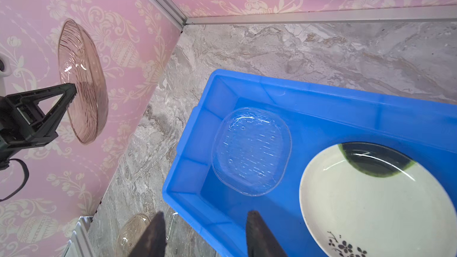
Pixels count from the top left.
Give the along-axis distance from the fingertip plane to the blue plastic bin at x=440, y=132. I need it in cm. approx. 12.0cm
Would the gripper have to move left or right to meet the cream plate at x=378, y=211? right
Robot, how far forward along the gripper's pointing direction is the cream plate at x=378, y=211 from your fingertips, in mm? approx. 111mm
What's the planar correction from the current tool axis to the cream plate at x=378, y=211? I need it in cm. right by 22.0cm; down by 13.2cm
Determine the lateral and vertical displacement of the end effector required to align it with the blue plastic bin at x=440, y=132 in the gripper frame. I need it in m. right by 0.252m; down by 0.029m
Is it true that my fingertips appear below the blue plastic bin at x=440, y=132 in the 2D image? yes
